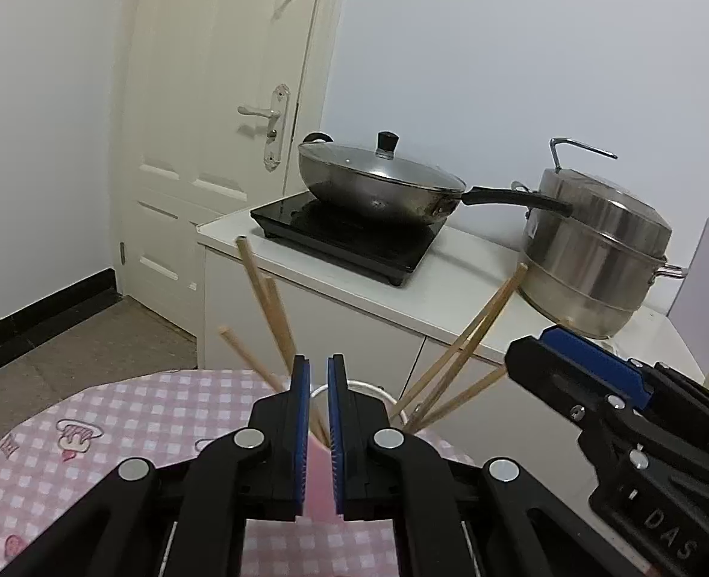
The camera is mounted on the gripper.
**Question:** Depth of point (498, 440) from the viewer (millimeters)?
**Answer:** 488 mm

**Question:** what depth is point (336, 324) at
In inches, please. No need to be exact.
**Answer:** 21 in

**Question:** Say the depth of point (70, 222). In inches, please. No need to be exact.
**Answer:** 47 in

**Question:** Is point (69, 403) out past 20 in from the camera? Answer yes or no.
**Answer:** no

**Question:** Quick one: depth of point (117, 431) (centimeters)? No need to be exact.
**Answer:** 29 cm

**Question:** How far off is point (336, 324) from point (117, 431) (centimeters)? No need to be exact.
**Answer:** 32 cm

